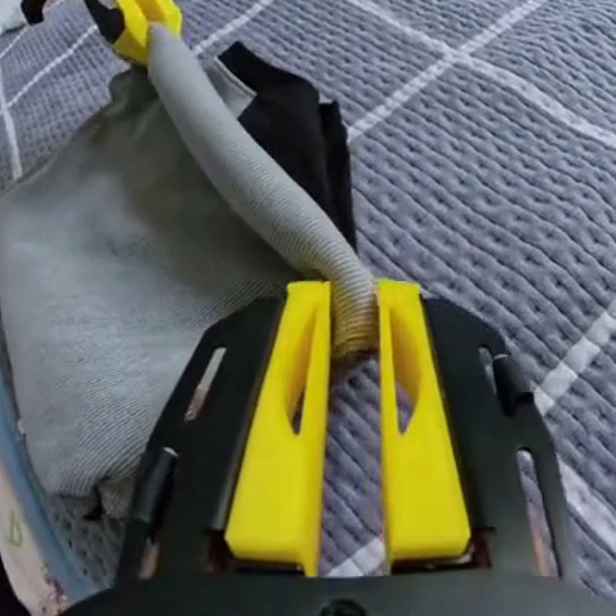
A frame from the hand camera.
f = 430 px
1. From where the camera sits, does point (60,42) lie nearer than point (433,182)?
Nope.
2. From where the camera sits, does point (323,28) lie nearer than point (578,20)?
Nope.
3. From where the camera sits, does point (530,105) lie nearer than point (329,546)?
Nope.
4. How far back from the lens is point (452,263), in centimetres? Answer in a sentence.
The depth is 20.8 cm.
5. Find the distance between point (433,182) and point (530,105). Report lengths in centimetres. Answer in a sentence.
The distance is about 8.6 cm.
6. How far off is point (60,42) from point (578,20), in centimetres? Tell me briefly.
roughly 55.5 cm
